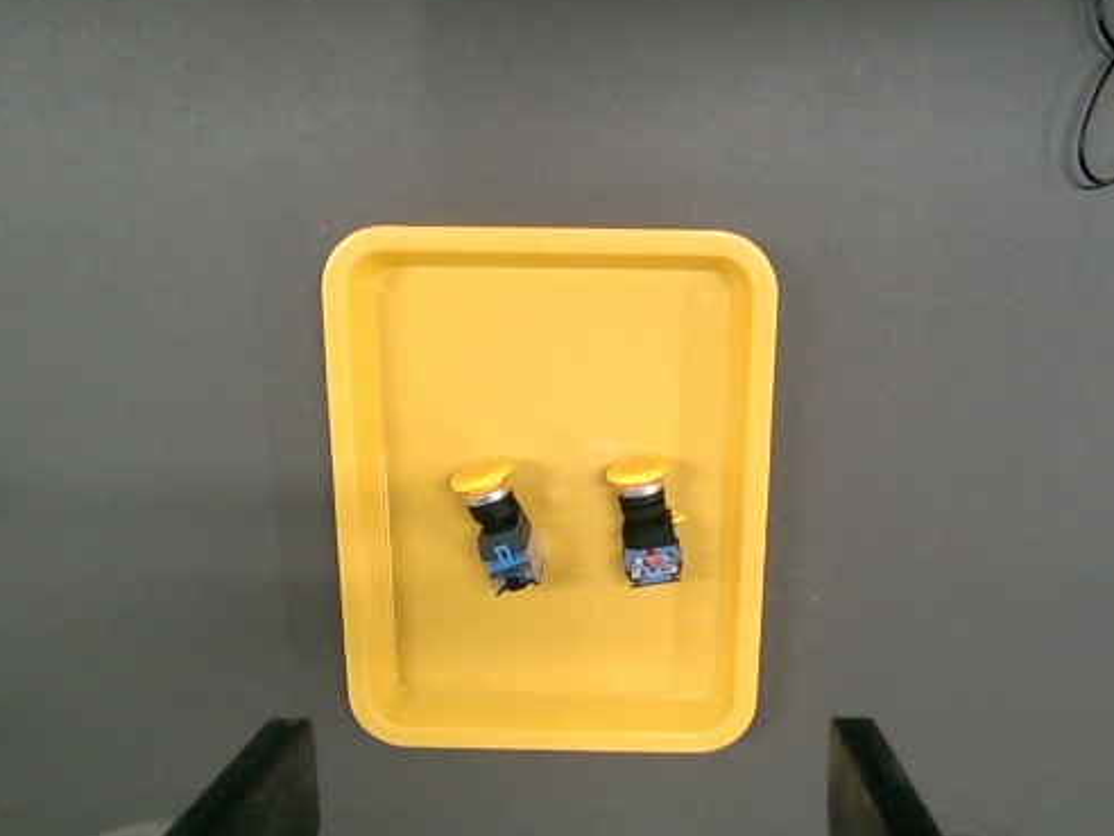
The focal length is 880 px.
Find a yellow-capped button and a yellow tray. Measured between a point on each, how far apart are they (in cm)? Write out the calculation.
Yellow-capped button: at (483, 476), depth ≈ 53.0 cm
Yellow tray: at (558, 352), depth ≈ 54.8 cm
Difference across the image ≈ 8.9 cm
Depth difference = 54.8 - 53.0 = 1.8 cm
Straight-line distance = sqrt(difference across the image^2 + depth difference^2) = sqrt(8.9^2 + 1.8^2) = 9.1 cm
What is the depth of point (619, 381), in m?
0.551
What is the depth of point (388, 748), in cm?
61.4
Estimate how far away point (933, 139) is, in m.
0.515
